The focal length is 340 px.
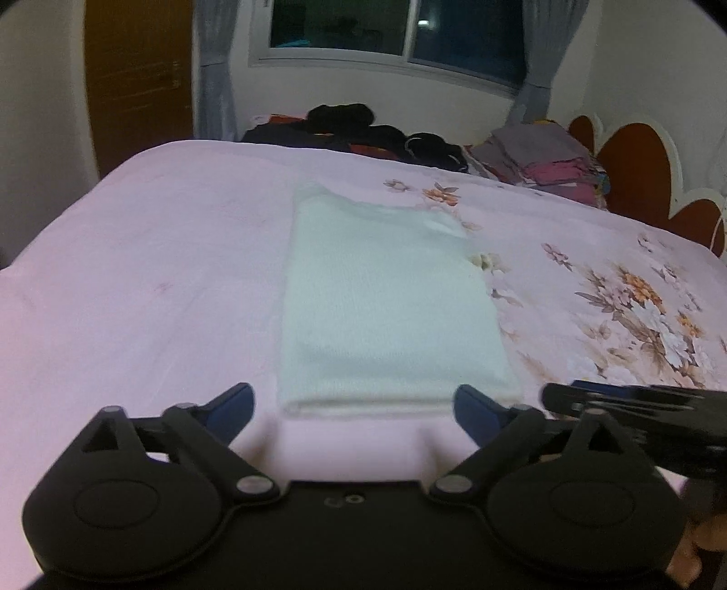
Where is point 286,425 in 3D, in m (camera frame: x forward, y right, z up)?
(0.214, -0.047, -0.078)

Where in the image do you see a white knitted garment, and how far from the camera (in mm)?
(386,300), 257 mm

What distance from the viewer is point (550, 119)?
169.0cm

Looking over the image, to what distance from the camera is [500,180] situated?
4.689ft

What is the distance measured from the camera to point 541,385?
0.265 meters

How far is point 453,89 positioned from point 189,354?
6.802ft

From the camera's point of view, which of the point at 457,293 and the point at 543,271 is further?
the point at 543,271

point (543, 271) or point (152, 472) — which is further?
point (543, 271)

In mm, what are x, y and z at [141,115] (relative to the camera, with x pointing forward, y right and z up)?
(1534, -1344, 1210)

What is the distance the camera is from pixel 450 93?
166.7 centimetres

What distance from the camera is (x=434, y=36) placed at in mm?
1454

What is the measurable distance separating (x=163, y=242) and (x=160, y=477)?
34.2 cm

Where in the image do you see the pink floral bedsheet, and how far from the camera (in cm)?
(136, 282), 27.9 cm

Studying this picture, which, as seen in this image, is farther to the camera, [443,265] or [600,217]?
[600,217]

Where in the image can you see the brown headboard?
(636, 173)

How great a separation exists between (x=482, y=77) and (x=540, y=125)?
0.477 meters

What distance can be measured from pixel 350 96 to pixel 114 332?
191.2 centimetres

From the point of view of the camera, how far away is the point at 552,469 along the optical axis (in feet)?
0.191

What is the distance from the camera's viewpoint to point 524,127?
1555 mm

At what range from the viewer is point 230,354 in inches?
9.71
